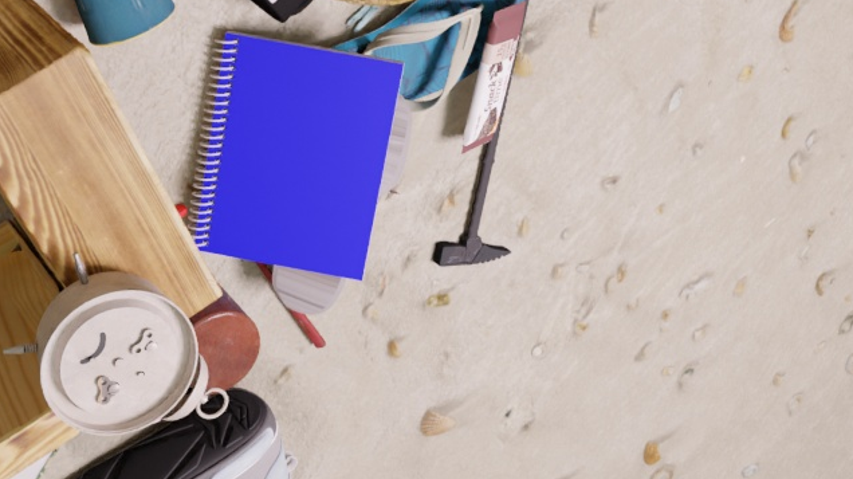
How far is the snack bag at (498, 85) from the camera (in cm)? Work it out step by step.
Opposite edges: (510, 4), (476, 148)
Physical span parallel to the image plane: about 14.8 cm
Span in pixels = sqrt((510 - 476)^2 + (148 - 4)^2) = 148 px
Focal length: about 1230 px
Distance from the camera = focal length * physical span / span in pixels = 1230 * 14.8 / 148 = 123.0 cm
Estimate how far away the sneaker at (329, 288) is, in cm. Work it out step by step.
Opposite edges: (415, 104), (273, 292)
Physical span parallel to the image plane: about 22.8 cm
Span in pixels = sqrt((415 - 273)^2 + (292 - 104)^2) = 236 px
Distance from the camera = focal length * physical span / span in pixels = 1230 * 22.8 / 236 = 118.8 cm
